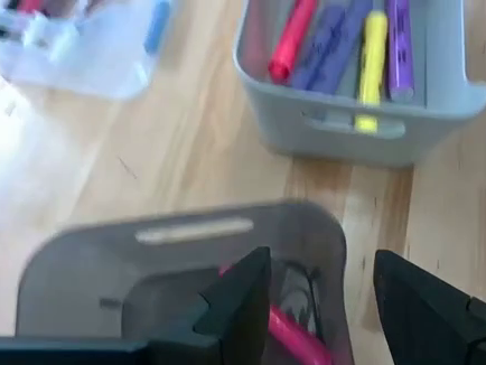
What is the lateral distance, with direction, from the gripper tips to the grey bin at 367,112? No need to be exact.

Right 1 inch

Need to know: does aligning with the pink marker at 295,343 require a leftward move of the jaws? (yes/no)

Yes

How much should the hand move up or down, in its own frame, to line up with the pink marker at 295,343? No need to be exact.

Down 4 inches

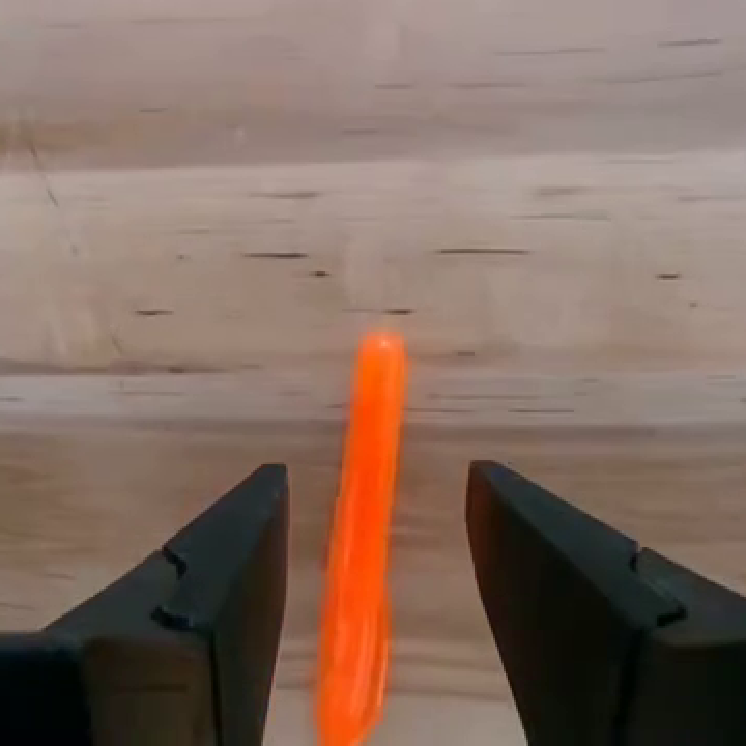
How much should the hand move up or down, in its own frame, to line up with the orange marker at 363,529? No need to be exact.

Down 1 inch

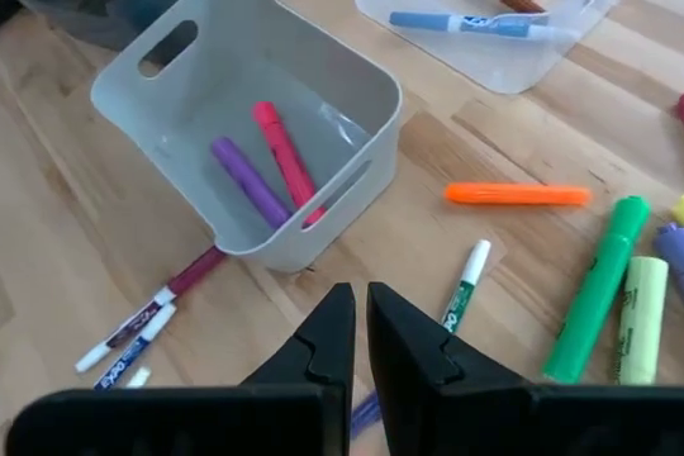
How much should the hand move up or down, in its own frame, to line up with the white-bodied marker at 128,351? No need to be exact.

Down 5 inches

